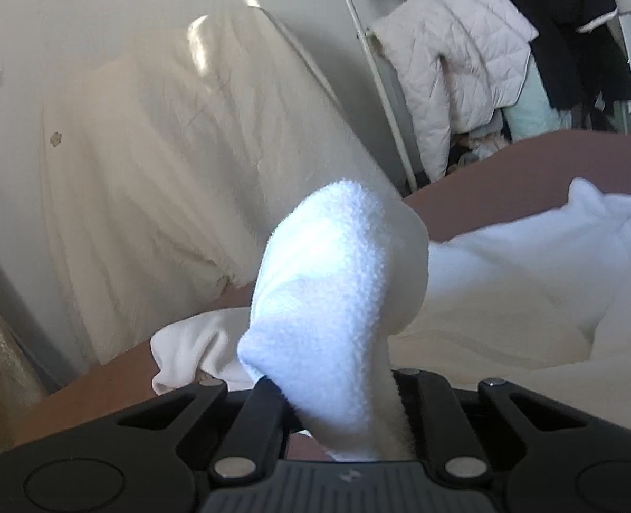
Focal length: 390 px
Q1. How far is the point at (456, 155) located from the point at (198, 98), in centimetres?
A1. ~89.0 centimetres

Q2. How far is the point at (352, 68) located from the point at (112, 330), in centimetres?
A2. ~106.8 centimetres

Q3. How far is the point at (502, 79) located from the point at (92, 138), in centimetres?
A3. ~123.7 centimetres

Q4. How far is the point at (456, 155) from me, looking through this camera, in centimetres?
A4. ~133.2 centimetres

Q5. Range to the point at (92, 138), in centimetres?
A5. ~88.7 centimetres

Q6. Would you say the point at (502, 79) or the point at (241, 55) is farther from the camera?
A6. the point at (502, 79)

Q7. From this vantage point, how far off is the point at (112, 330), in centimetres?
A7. ~92.1 centimetres

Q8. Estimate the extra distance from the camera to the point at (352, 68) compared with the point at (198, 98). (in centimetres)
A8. ~26.9 centimetres

